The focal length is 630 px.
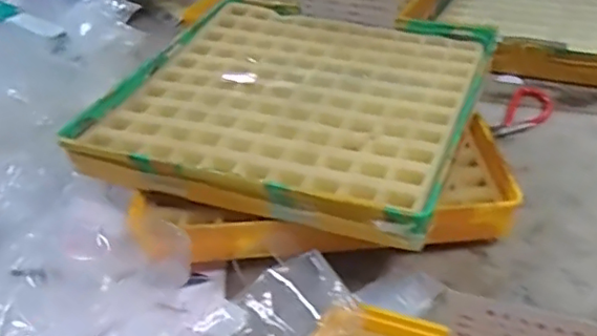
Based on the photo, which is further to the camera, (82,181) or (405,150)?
(82,181)

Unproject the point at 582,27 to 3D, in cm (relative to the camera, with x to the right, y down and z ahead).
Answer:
(30.7, -15.1, 67.5)

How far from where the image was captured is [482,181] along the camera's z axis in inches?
18.54

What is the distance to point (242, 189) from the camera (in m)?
0.413

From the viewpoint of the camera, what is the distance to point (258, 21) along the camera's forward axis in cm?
61.2

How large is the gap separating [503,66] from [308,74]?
0.246 meters

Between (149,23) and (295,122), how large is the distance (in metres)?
0.469

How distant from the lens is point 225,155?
0.448m

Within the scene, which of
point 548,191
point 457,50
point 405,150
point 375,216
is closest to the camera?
point 375,216

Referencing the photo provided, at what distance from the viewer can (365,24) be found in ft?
1.972

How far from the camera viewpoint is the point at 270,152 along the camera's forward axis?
0.448 meters

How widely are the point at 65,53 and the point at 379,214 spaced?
43.4 centimetres

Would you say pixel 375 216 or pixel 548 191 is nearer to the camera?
pixel 375 216

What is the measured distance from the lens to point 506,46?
0.650m

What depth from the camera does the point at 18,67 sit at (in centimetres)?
63.3

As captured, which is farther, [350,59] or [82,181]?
[350,59]

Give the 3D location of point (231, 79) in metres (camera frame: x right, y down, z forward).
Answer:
(-0.056, -0.074, 0.535)

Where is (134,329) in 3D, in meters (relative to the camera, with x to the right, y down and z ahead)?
(-0.100, 0.099, 0.390)

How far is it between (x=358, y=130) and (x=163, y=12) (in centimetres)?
51.3

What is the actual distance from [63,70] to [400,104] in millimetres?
377

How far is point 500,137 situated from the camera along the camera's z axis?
57.1cm

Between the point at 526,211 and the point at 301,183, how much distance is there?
18.7cm

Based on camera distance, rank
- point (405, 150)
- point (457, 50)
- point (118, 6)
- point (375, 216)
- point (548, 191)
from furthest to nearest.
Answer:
point (118, 6), point (457, 50), point (548, 191), point (405, 150), point (375, 216)
